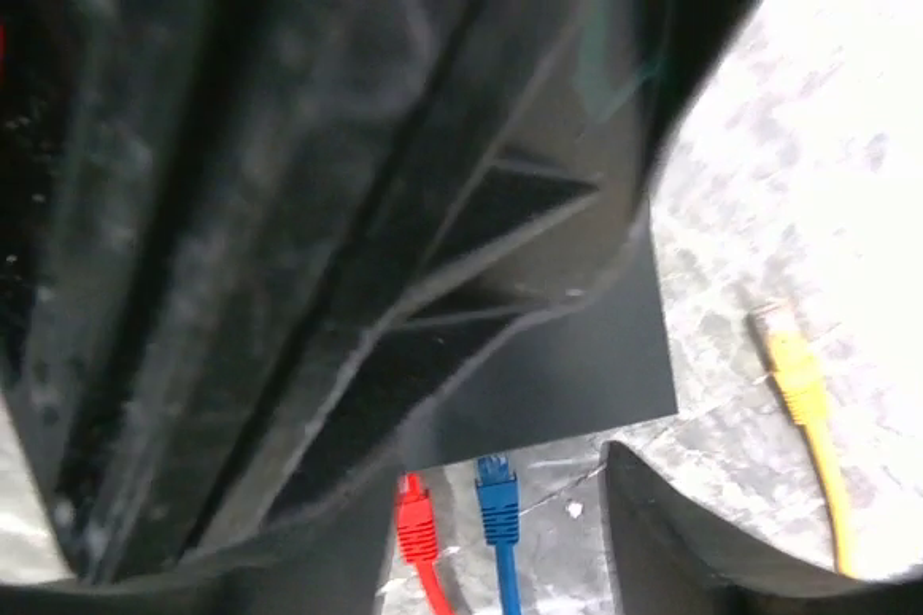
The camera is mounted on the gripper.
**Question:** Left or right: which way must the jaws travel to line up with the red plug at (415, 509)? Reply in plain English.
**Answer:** I'd say left.

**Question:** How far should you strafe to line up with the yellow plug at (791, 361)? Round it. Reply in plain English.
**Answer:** For the yellow plug at (791, 361): 0.10 m to the right.

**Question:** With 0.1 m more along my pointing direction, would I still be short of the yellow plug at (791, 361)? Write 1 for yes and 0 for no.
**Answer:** 0

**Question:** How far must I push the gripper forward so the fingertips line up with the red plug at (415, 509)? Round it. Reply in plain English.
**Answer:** 0.01 m ahead.

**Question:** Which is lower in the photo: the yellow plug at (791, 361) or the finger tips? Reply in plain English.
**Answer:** In the photo, the finger tips appear lower than the yellow plug at (791, 361).

